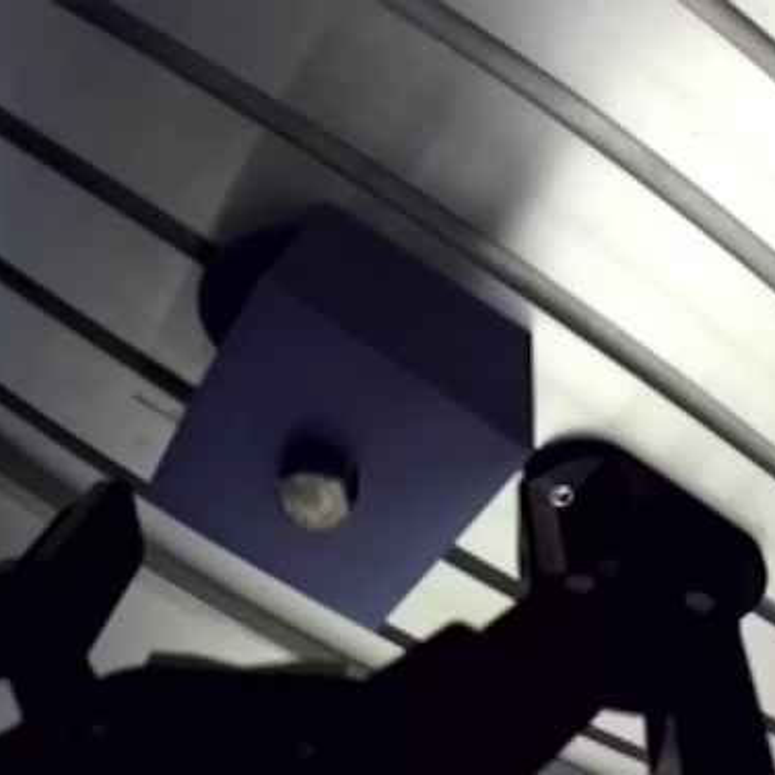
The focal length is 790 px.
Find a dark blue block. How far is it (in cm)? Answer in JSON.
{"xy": [374, 361], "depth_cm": 17.6}
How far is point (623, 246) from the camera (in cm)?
23.0
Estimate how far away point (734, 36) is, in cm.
20.2
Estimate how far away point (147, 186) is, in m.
0.229
